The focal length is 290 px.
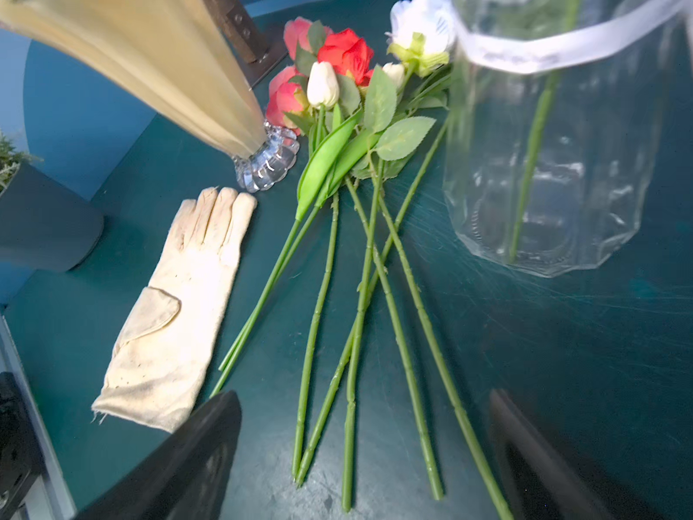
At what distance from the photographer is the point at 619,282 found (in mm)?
175

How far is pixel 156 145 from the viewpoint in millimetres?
568

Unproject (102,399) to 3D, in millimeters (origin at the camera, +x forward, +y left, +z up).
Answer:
(308, 245, -130)

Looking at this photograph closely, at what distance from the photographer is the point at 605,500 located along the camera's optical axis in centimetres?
14.4

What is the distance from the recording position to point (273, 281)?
284 mm

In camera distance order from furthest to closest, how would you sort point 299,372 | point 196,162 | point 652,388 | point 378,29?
point 196,162 > point 378,29 > point 299,372 > point 652,388

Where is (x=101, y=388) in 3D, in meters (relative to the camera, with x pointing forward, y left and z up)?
(0.341, 0.273, -0.132)

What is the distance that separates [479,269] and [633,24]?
0.501ft

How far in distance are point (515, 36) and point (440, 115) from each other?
220mm

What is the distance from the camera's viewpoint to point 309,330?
0.823ft

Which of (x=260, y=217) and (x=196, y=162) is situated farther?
(x=196, y=162)

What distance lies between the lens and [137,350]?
32.4 centimetres

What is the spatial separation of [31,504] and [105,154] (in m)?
0.56

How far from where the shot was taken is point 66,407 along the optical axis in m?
0.35

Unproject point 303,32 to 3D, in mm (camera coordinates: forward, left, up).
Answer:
(372, 56, 277)

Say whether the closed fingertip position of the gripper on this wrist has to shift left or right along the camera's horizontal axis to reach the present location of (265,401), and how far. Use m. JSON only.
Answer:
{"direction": "left", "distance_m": 0.070}

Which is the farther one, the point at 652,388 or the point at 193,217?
the point at 193,217

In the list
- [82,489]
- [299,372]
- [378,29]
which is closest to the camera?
[299,372]

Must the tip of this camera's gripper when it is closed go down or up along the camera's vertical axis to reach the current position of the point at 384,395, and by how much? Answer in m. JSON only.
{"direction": "down", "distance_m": 0.042}

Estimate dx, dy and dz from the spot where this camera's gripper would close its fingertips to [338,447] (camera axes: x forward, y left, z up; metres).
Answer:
(0.111, 0.009, -0.074)

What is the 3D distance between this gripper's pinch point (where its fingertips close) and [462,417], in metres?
0.12

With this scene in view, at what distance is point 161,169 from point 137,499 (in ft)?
1.84

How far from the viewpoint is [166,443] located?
7.8 centimetres

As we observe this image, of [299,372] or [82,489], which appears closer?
[299,372]

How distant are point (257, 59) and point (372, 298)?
47.1 cm

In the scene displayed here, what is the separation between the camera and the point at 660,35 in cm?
8.8

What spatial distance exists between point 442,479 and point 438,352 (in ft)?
0.22
